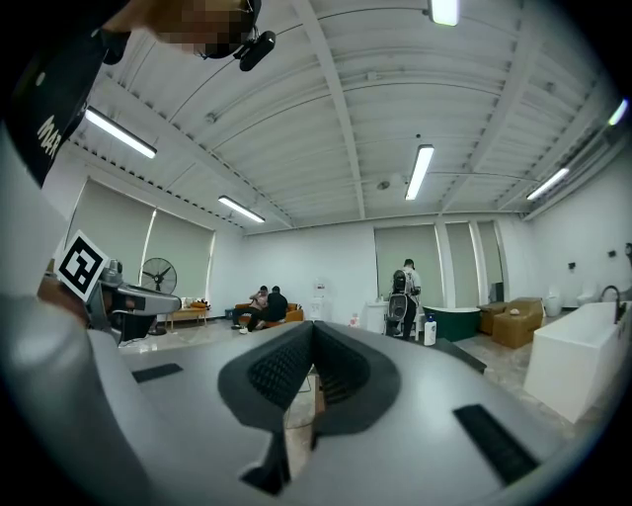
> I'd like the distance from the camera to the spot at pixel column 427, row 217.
Approximately 293.4 cm.
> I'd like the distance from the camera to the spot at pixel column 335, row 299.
Approximately 322.1 cm.
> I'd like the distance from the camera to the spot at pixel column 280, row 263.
Approximately 386.3 cm.
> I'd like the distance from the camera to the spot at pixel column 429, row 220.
Approximately 290.6 cm.
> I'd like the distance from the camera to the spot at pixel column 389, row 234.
Approximately 321.5 cm.
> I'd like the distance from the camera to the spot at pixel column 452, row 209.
Approximately 253.4 cm.
